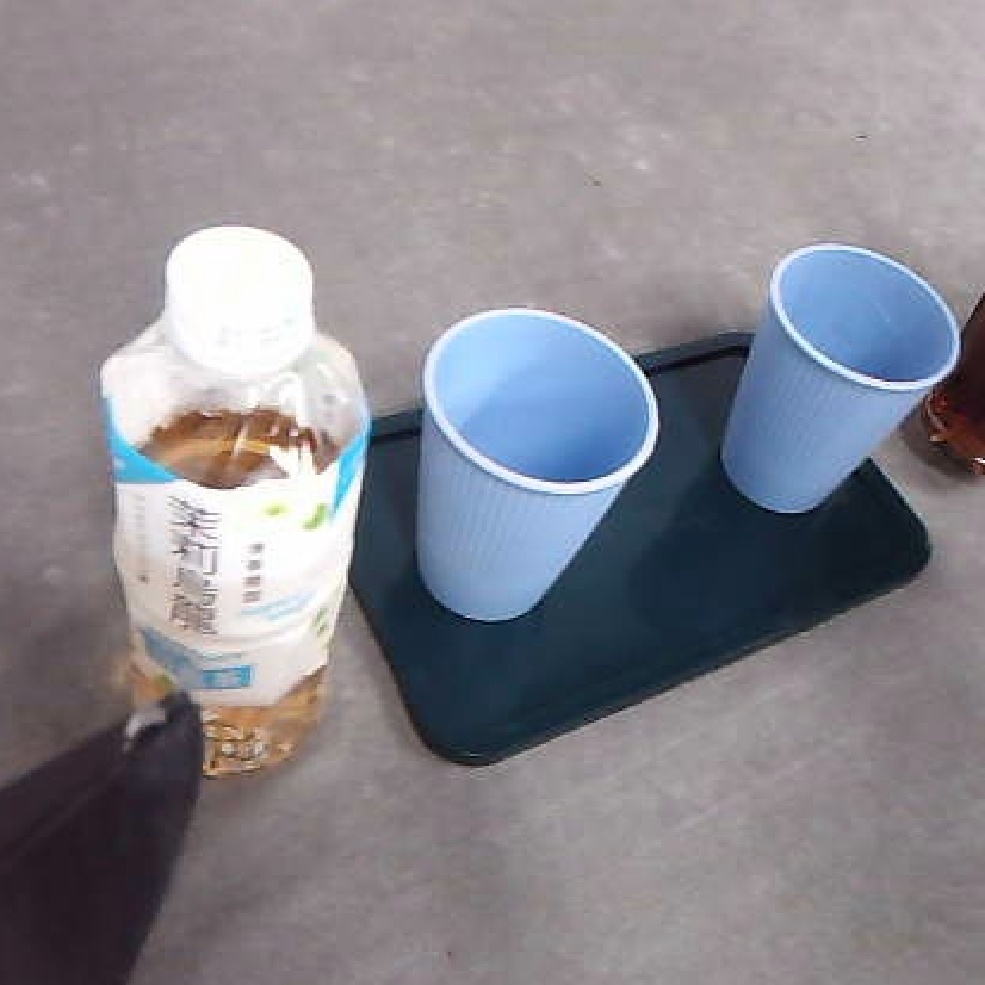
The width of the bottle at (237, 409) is six centimetres.
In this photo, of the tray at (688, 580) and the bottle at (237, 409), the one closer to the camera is the bottle.
